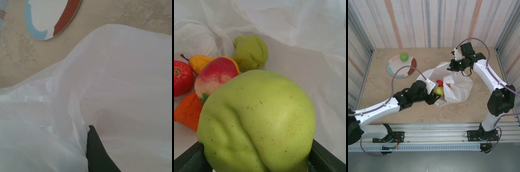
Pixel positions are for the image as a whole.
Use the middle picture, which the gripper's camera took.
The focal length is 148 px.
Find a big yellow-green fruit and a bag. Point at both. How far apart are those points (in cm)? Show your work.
Big yellow-green fruit: pixel (260, 127), depth ≈ 7.0 cm
Bag: pixel (316, 56), depth ≈ 39.9 cm
Offset in the image plane ≈ 19.8 cm
Depth offset = 39.9 - 7.0 = 32.9 cm
Distance = √(offset in the image plane² + depth offset²) = √(19.8² + 32.9²) = 38.4 cm
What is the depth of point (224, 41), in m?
0.335
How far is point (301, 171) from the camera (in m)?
0.077
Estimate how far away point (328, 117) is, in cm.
32.3
